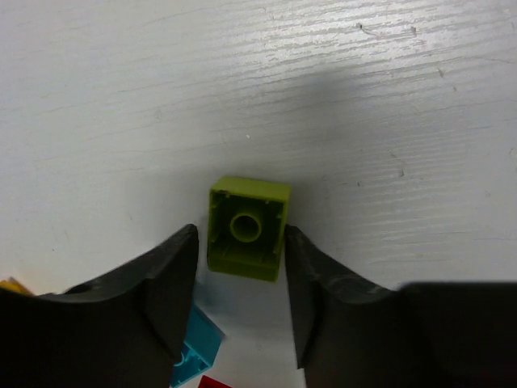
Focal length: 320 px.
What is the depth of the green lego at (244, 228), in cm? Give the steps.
Actual size ≈ 4.2 cm
Endpoints: (238, 275), (251, 179)
Apparent size = √((251 - 238)² + (275 - 179)²) = 97 px
Distance from the camera = focal length · actual size / apparent size = 320 · 4.2 / 97 = 13.9 cm
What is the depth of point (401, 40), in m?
0.117
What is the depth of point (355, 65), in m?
0.123
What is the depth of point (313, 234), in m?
0.149
